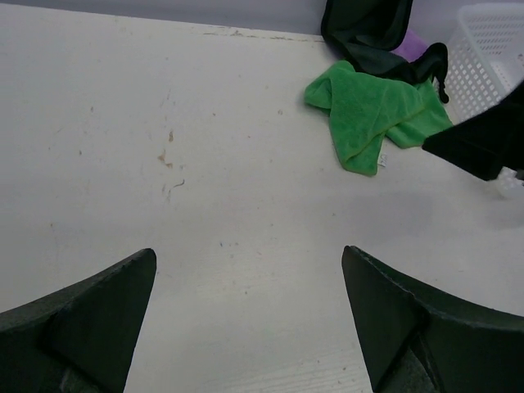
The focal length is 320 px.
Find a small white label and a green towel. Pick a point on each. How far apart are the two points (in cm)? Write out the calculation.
Small white label: at (382, 160), depth ≈ 49.0 cm
Green towel: at (370, 108), depth ≈ 47.0 cm
Offset across the image ≈ 7.8 cm
Depth offset = 49.0 - 47.0 = 2.0 cm
Straight-line distance = √(offset across the image² + depth offset²) = √(7.8² + 2.0²) = 8.1 cm
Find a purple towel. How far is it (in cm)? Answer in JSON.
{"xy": [412, 48], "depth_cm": 56.7}
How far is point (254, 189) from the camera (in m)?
0.42
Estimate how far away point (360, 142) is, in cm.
46.7
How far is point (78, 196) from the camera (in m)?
0.36
